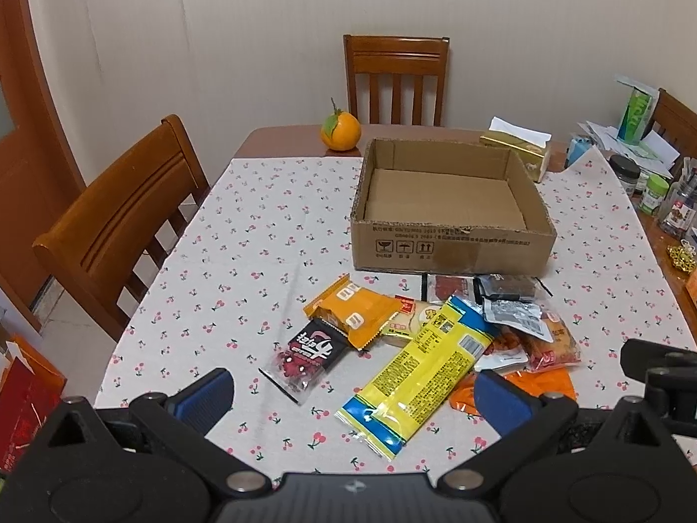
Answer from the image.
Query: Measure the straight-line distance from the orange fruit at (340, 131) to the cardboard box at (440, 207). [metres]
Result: 0.266 metres
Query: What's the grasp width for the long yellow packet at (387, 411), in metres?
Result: 0.064 metres
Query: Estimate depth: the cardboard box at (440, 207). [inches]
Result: 21.4 inches
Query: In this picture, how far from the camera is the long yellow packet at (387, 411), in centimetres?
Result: 32.6 centimetres
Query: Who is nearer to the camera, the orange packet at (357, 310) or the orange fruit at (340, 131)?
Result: the orange packet
